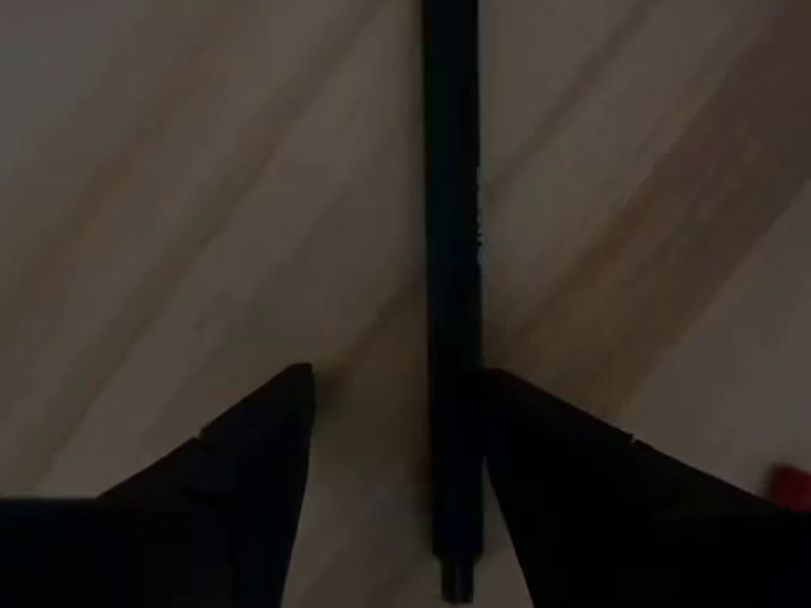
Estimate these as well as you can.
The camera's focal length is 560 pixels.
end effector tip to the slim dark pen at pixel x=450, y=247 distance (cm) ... 3.1
